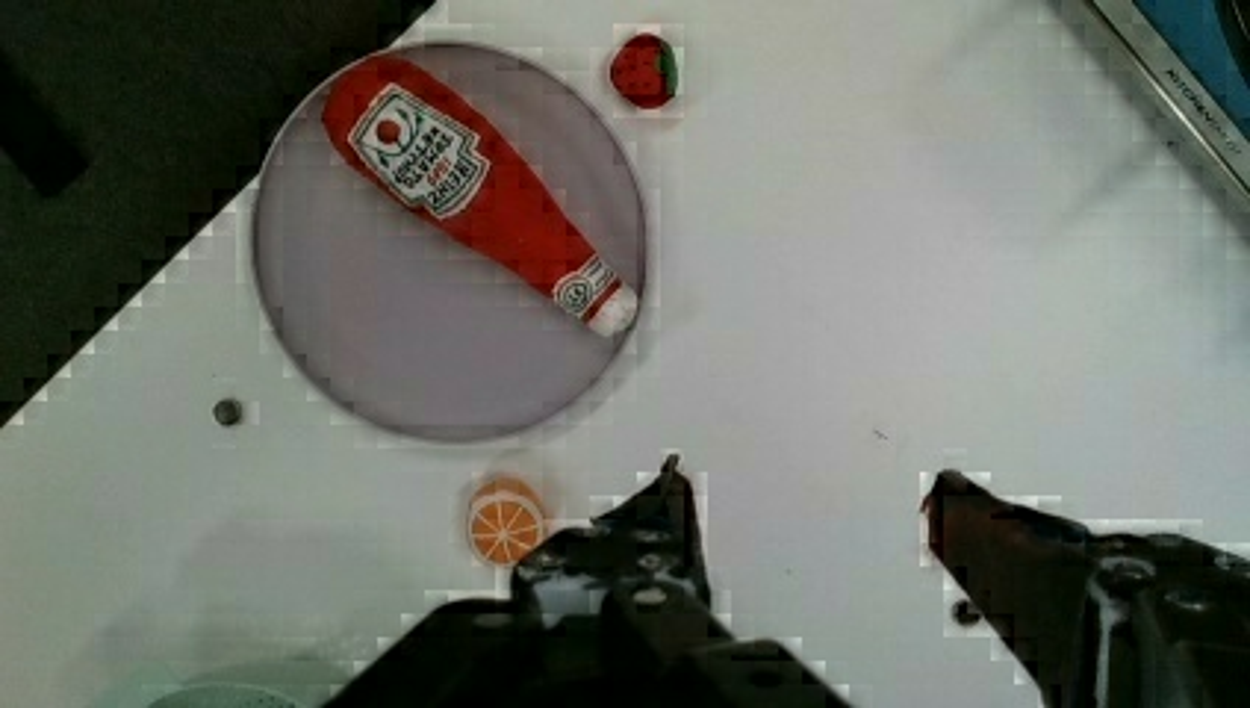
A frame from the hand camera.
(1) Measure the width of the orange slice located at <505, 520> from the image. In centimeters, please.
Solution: ~3.9 centimeters
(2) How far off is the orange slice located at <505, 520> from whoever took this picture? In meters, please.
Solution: ~0.493 meters
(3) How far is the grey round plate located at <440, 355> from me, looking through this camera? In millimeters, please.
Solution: ~491 millimeters
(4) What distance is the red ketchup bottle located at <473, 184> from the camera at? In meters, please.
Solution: ~0.450 meters
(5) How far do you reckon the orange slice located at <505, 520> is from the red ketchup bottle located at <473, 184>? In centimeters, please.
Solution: ~18.0 centimeters
